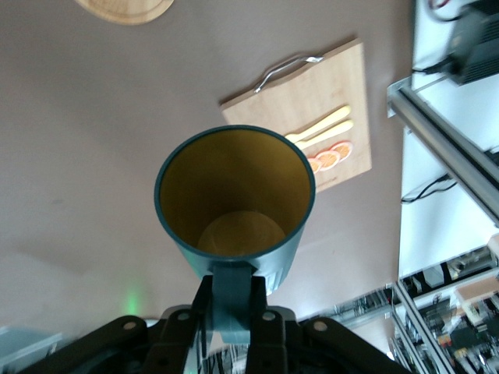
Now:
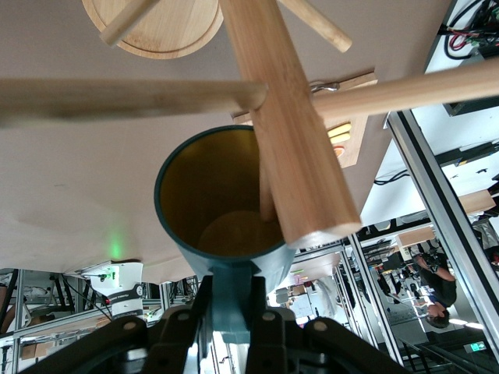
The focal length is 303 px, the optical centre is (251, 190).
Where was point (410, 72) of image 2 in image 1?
[398, 39]
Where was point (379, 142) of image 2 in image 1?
[391, 139]
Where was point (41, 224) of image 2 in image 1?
[45, 259]
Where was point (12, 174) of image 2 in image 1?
[9, 185]
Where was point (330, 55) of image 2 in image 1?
[304, 18]
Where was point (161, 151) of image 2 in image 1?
[153, 153]
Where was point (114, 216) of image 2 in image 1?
[119, 249]
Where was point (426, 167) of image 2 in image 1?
[442, 132]
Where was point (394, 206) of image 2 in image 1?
[437, 241]
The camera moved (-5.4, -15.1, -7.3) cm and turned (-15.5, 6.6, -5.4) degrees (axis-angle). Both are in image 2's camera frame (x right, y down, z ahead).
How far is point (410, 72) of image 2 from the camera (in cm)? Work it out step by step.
In image 1: (398, 39)
Lens distortion: small
Corrected for the turn = (398, 39) rotated by (15.5, -6.6, 5.4) degrees = (399, -53)
Parallax in y = -53 - 72 = -125 px
Pixels from centre = -53 - 190 = -243 px
Depth = (focal length · move down - pixels from centre · move ahead) / parallax = (303 · (-15.1) - (-243) · (-7.3)) / (-125) = (-4575.3 - 1773.9) / (-125) = -6349.2 / (-125) = 50.8 cm
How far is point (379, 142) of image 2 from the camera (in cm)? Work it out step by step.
In image 1: (391, 139)
Lens distortion: small
Corrected for the turn = (391, 139) rotated by (15.5, -6.6, 5.4) degrees = (368, 66)
Parallax in y = 66 - 142 = -76 px
Pixels from centre = 66 - 190 = -124 px
Depth = (focal length · move down - pixels from centre · move ahead) / parallax = (303 · (-15.1) - (-124) · (-7.3)) / (-76) = (-4575.3 - 905.2) / (-76) = -5480.5 / (-76) = 72.1 cm
